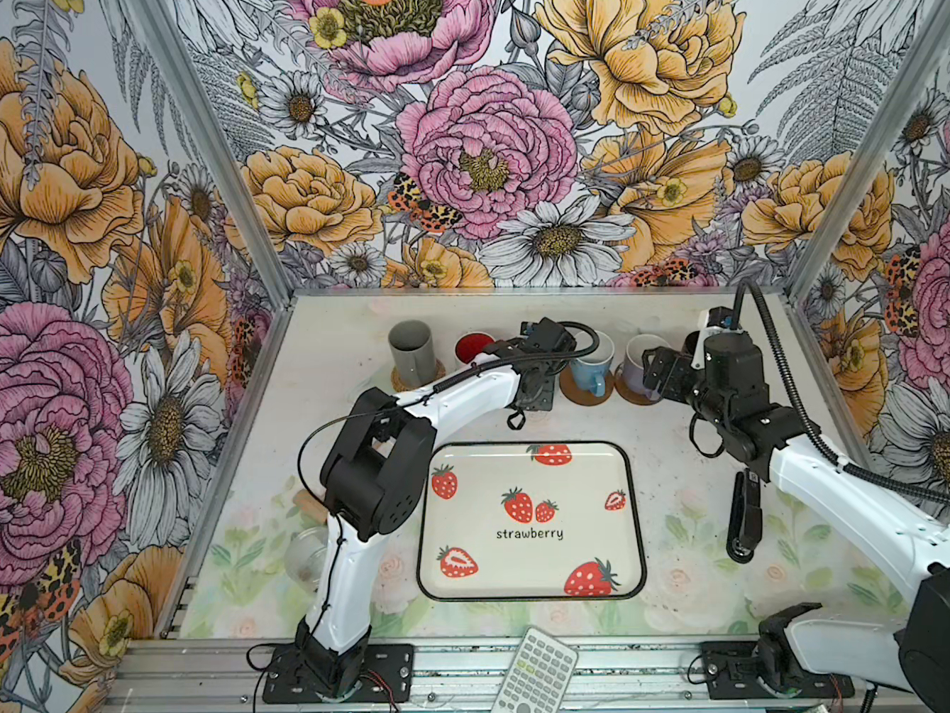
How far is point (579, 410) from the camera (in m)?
1.05
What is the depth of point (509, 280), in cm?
127.6
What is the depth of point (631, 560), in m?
0.85
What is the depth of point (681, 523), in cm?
89.5
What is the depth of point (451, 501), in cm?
91.8
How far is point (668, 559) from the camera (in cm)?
86.0
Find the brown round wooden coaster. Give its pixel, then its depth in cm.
(621, 388), 107.7 cm
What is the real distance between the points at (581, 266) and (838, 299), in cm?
54.9
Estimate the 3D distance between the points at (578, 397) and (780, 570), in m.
0.44
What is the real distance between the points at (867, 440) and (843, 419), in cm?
6.0
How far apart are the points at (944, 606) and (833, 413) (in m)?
0.71
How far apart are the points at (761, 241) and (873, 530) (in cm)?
83.5
